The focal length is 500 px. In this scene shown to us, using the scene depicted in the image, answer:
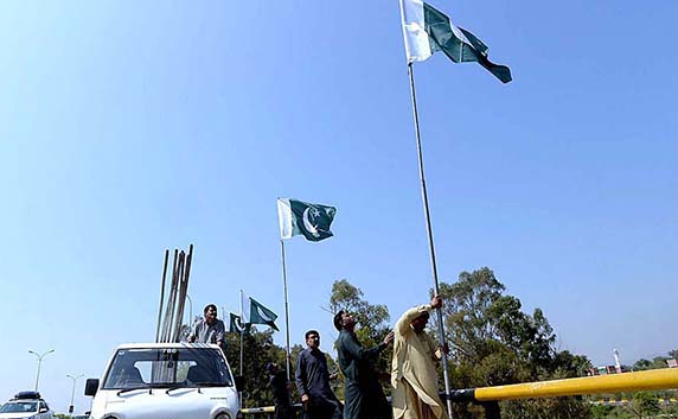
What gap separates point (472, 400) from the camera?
525 cm

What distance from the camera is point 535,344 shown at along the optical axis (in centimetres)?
3605

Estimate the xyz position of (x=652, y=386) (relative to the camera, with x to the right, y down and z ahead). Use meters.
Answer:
(2.15, 1.22, 3.52)

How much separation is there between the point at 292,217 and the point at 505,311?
28218 millimetres

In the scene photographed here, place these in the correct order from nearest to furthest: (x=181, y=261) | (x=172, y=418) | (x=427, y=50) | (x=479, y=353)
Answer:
(x=172, y=418)
(x=427, y=50)
(x=181, y=261)
(x=479, y=353)

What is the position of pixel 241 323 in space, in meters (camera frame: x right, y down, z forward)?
(-4.28, 4.97, 21.32)

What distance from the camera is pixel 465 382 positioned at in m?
32.5

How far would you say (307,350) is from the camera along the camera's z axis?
704 centimetres

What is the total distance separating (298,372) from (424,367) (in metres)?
2.16

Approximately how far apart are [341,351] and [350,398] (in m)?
0.51

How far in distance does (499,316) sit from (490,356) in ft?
13.8

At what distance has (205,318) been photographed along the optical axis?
8.82 meters

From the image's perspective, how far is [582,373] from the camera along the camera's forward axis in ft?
118

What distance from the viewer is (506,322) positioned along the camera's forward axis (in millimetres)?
36945

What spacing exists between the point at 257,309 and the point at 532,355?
24149mm

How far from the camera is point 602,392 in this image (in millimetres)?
3825

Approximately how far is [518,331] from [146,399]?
116 ft

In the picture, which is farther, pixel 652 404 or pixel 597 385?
pixel 652 404

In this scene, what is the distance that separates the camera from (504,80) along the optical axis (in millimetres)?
7448

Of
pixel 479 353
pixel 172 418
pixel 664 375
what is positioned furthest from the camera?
pixel 479 353

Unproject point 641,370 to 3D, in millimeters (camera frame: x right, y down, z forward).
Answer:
(2086, 1119, 3541)

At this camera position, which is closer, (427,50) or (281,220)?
(427,50)

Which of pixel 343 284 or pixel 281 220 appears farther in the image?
pixel 343 284
